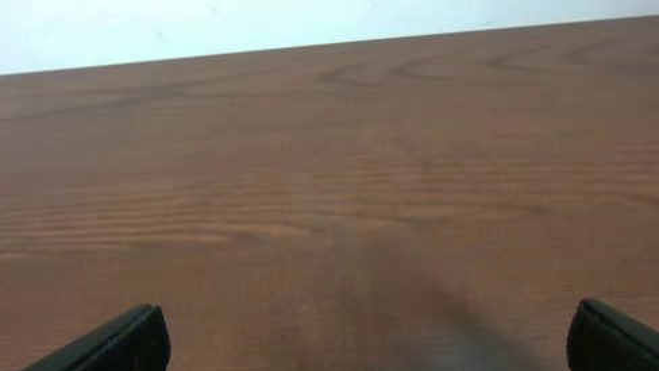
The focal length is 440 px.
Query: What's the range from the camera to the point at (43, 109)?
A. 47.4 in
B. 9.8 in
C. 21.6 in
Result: C. 21.6 in
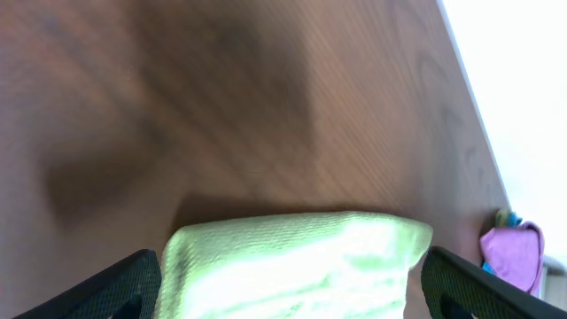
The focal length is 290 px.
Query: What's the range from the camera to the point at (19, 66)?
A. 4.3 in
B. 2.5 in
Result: A. 4.3 in
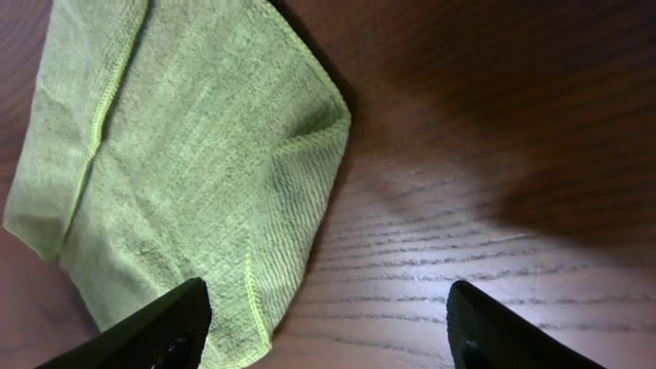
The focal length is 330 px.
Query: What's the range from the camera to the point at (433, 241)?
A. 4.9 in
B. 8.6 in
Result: A. 4.9 in
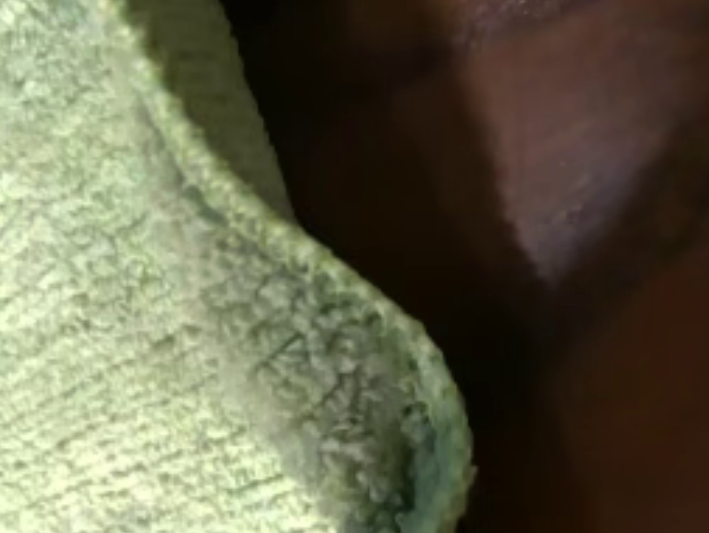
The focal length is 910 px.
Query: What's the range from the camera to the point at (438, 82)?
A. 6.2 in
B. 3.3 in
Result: B. 3.3 in
